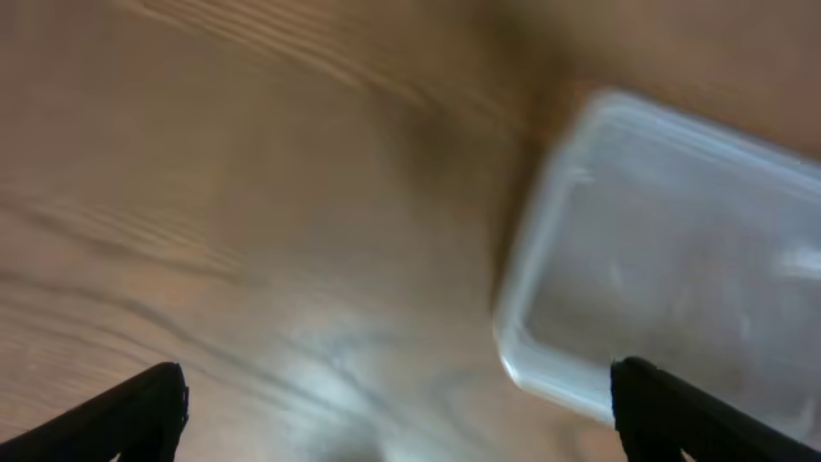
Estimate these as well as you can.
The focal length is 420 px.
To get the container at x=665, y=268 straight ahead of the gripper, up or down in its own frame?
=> Down
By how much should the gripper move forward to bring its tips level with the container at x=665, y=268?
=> About 230 millimeters
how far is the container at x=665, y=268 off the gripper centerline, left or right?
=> Right by 213 millimeters
